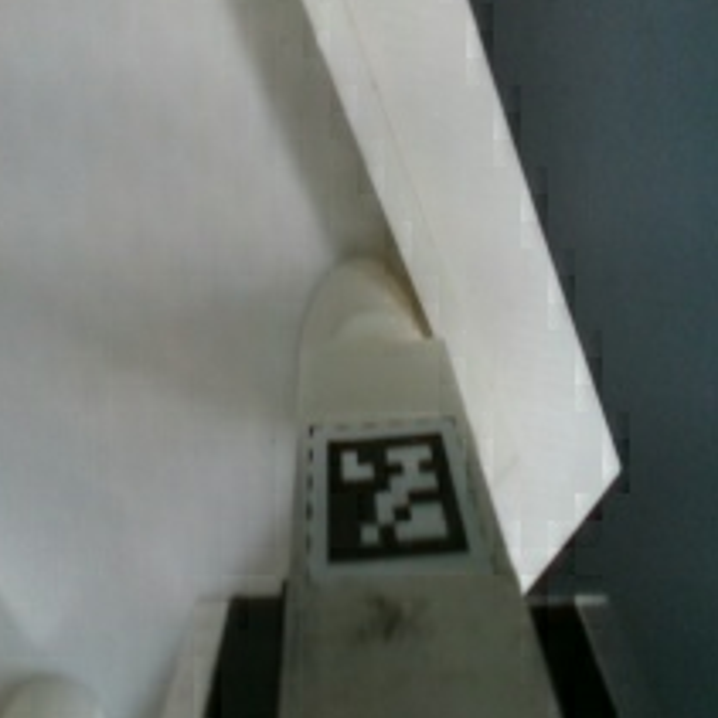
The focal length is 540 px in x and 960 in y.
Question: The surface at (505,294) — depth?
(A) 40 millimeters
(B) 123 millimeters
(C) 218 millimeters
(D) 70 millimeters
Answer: B

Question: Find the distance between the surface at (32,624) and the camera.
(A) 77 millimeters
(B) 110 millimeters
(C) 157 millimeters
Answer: C

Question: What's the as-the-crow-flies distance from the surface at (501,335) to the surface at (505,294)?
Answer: 6 millimeters

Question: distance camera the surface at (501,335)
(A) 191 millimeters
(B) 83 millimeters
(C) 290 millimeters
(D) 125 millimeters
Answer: D

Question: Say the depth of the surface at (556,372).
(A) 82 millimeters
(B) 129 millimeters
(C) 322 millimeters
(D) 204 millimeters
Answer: B

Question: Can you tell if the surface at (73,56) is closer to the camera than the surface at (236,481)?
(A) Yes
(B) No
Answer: A

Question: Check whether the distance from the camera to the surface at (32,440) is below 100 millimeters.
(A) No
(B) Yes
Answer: A

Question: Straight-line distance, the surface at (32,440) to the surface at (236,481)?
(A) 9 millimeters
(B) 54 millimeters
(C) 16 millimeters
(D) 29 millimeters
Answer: B

